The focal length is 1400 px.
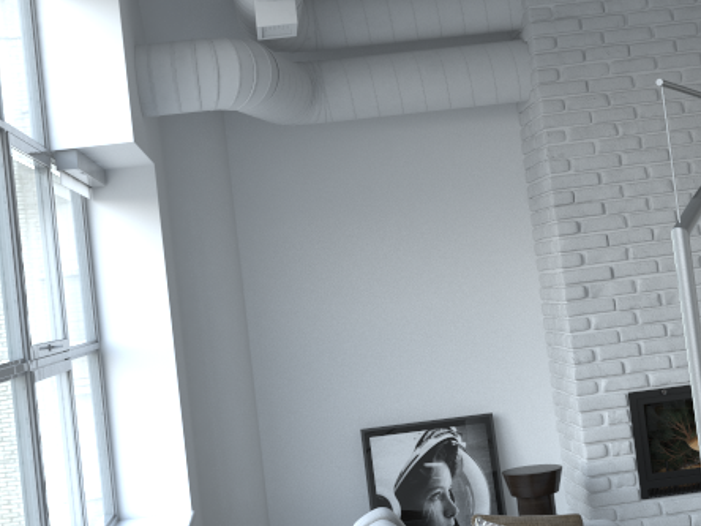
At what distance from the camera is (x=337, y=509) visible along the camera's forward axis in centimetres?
725

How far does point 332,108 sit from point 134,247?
4.03 feet

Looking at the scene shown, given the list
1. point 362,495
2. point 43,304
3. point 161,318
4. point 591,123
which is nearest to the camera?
point 161,318

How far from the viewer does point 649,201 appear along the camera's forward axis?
6788 millimetres

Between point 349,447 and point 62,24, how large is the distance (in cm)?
286

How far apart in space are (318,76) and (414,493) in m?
2.17

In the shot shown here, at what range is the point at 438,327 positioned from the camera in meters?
7.30

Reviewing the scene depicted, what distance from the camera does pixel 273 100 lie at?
20.4ft

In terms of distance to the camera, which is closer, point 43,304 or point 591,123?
point 591,123

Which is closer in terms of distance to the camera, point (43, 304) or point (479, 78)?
point (479, 78)

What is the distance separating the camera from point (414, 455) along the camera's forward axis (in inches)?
284

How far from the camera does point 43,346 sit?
4764 mm

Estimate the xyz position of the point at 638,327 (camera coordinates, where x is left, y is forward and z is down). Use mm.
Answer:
(-1391, 6757, 311)

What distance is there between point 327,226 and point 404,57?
3.27 feet

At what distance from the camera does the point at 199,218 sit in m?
7.00

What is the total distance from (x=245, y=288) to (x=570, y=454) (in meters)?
1.86

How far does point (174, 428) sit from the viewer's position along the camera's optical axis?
6334 millimetres

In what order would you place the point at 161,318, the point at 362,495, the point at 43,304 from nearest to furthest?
the point at 161,318, the point at 362,495, the point at 43,304

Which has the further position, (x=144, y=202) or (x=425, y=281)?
(x=425, y=281)

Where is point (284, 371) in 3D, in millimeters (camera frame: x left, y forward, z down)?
(336, 7252, 559)

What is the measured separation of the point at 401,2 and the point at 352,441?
2252mm

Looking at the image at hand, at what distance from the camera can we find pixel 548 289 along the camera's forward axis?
709 cm

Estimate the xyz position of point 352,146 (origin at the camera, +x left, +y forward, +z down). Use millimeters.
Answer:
(-13, 7298, -612)
